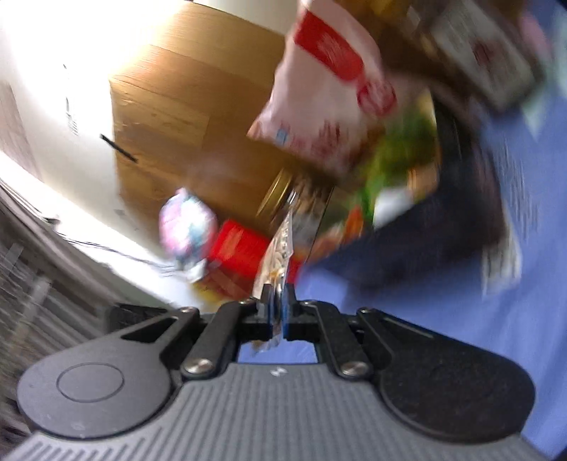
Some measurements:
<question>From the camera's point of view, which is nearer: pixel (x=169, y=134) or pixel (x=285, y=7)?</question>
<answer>pixel (x=285, y=7)</answer>
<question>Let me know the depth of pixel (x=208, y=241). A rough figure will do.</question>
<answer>56 cm</answer>
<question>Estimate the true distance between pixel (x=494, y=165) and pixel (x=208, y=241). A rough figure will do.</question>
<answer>52 cm</answer>
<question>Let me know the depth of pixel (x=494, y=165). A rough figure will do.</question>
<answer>18 cm</answer>
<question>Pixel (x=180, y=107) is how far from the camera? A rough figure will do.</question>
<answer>40 cm</answer>
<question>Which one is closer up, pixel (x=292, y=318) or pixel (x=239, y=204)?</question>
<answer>pixel (x=292, y=318)</answer>
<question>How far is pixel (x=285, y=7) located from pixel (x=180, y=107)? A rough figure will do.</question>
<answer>25 cm</answer>
